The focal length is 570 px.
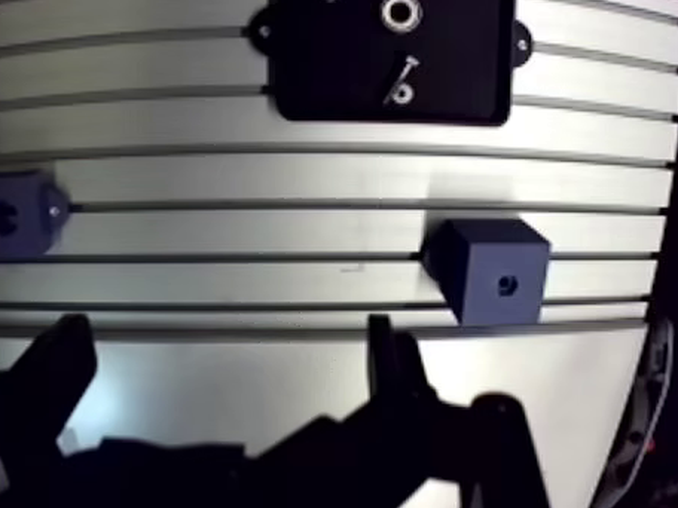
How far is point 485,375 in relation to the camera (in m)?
0.567

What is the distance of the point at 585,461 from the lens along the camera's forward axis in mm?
625

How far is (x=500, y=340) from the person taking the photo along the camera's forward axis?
21.77 inches

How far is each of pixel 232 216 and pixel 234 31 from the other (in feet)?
0.531

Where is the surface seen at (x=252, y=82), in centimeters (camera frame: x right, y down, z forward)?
(-7.3, -14.4, 46.0)

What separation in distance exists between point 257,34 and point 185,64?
6.7cm

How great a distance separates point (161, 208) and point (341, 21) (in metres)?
0.227

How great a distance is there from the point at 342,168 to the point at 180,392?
273 millimetres

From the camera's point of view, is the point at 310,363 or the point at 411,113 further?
the point at 310,363

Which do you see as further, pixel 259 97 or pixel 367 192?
pixel 367 192

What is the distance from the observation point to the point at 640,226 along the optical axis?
0.537 m

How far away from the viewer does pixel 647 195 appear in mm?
525

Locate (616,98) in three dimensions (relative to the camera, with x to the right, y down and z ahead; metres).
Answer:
(0.267, -0.150, 0.488)

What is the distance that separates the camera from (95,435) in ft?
1.822

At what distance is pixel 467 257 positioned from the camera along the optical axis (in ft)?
1.500

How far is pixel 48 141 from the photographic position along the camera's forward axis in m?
0.459

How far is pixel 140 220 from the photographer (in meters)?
0.493

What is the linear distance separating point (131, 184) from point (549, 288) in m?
0.415

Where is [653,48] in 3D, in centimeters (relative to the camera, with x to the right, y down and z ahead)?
(30.9, -20.3, 47.2)

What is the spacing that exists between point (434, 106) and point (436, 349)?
0.233m

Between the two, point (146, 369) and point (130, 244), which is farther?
point (146, 369)
